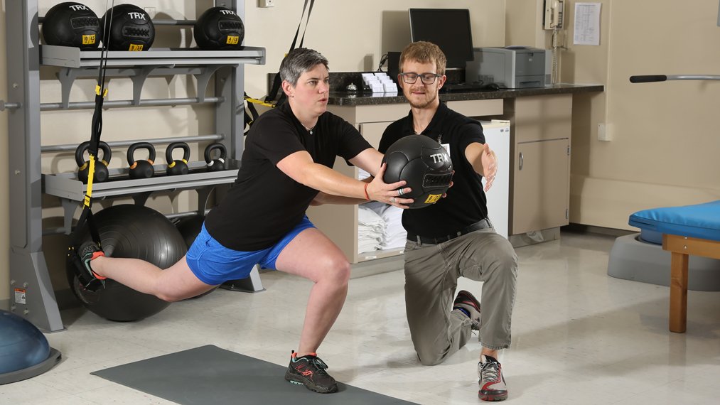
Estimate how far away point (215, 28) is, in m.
4.465
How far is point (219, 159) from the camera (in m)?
4.637
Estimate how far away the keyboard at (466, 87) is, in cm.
576.2
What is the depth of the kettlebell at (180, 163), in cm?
444.9
